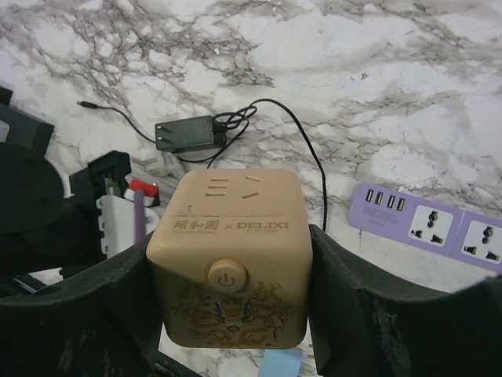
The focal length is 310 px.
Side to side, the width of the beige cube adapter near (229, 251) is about 53 mm.
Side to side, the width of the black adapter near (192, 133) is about 38 mm.
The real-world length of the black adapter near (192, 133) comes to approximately 85 mm.
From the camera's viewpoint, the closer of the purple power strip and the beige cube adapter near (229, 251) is the beige cube adapter.
